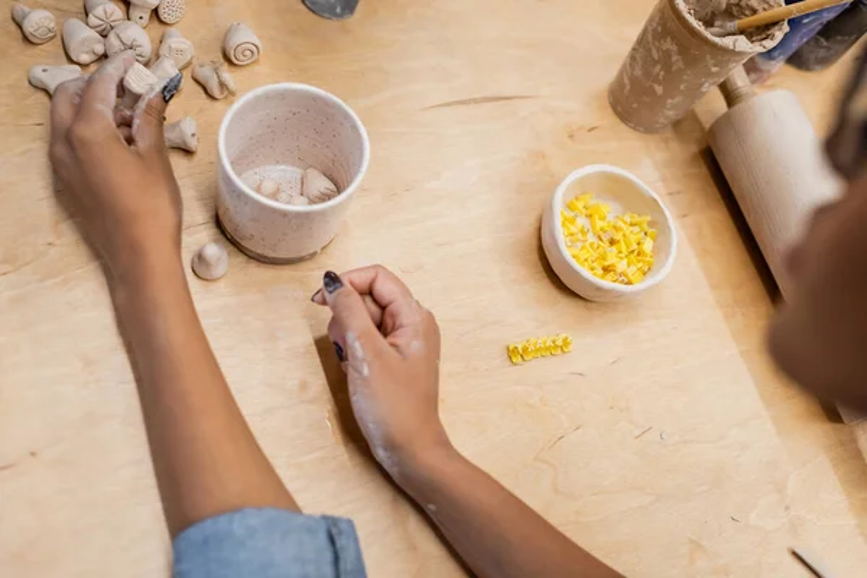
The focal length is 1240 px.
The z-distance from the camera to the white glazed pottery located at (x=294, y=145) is eighty-four centimetres.
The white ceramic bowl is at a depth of ninety-three centimetres.
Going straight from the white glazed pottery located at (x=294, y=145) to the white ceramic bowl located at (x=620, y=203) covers twenty-six centimetres.
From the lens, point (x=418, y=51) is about ninety-five centimetres away.
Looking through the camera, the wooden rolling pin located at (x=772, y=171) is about ninety-three centimetres away.
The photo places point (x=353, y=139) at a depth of eighty-one centimetres.
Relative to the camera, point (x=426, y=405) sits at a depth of eighty-one centimetres.
